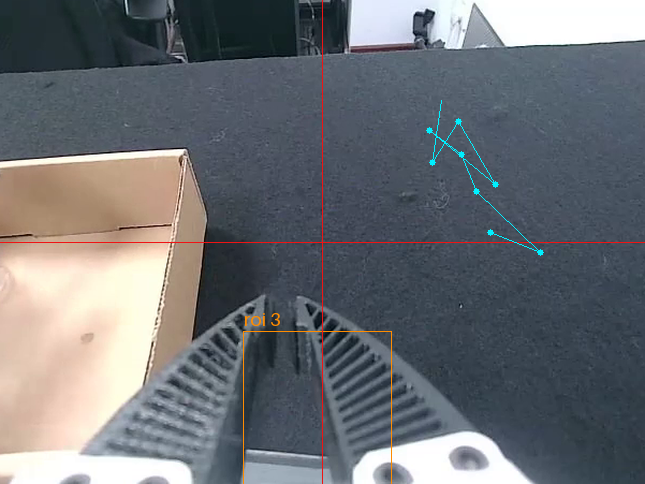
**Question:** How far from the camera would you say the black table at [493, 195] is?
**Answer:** 27.2 centimeters.

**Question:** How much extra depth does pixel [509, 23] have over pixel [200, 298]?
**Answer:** 46.0 centimeters.

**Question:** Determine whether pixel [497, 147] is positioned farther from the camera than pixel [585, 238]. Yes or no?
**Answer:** Yes.

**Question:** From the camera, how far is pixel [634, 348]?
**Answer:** 21.6 centimeters.

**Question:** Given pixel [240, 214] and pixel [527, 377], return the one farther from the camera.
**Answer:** Pixel [240, 214].

